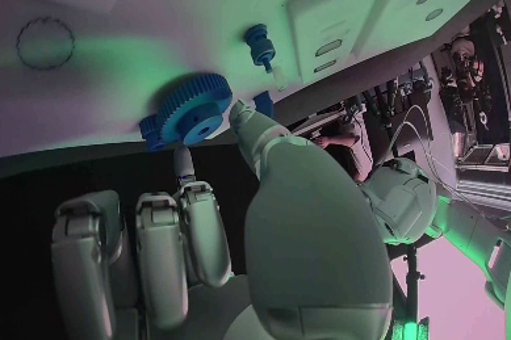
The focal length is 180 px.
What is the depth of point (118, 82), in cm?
7.7
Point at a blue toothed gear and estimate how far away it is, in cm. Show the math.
Position in the image: (193, 110)
Edge pixels: (159, 134), (229, 87)
Size in pixels = sqrt((229 - 159)^2 + (134 - 87)^2) = 84 px
Physical size ≈ 5.6 cm
Depth = focal length * physical size / size in pixels = 180 * 5.6 / 84 = 12.0 cm
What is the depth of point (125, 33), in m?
0.054
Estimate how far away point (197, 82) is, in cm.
10.7
